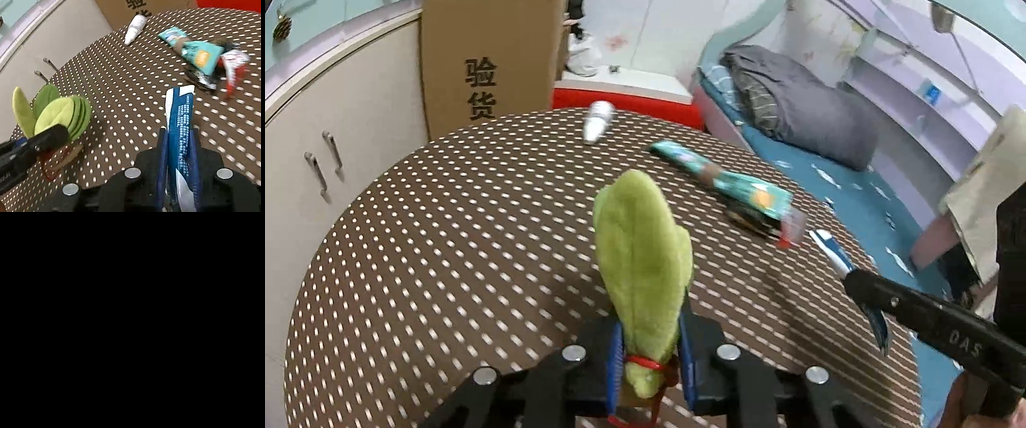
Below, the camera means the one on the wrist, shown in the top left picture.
Looking at the plush @ (56, 111) and the spot at (94, 112), what sits nearer the lens is the plush @ (56, 111).
Straight-line distance, the spot at (21, 192) to the plush @ (56, 111): 17.7cm.
Comparing the white tube @ (137, 28) and the spot at (239, 182), the smaller distance from the camera belongs to the spot at (239, 182).
From the viewpoint of this photo, the spot at (186, 111) is 12.8cm away.
